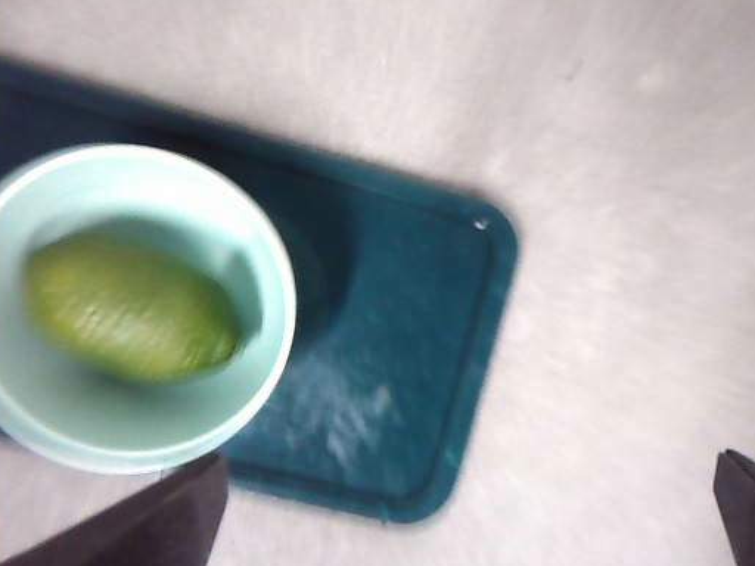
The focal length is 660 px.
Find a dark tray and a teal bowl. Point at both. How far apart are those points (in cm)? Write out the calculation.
Dark tray: at (404, 263), depth ≈ 31.0 cm
Teal bowl: at (96, 422), depth ≈ 26.5 cm
Difference across the image ≈ 13.5 cm
Depth difference = 31.0 - 26.5 = 4.5 cm
Total distance = √(difference across the image² + depth difference²) = √(13.5² + 4.5²) = 14.2 cm
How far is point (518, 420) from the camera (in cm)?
32.7
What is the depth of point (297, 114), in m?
0.301
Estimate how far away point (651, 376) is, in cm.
33.5
